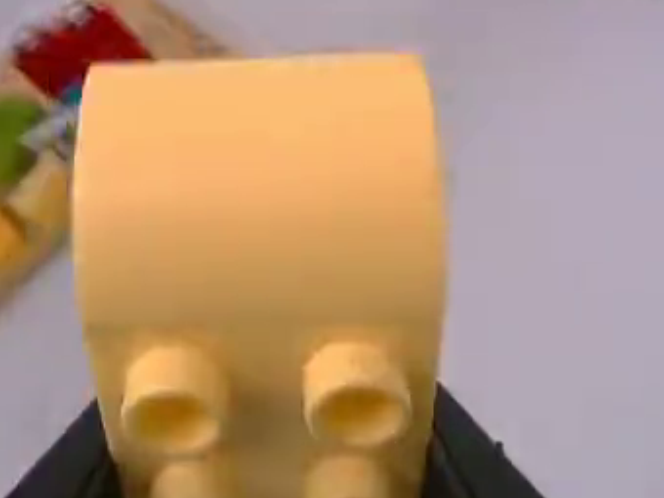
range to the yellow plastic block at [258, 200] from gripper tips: 4.3 centimeters
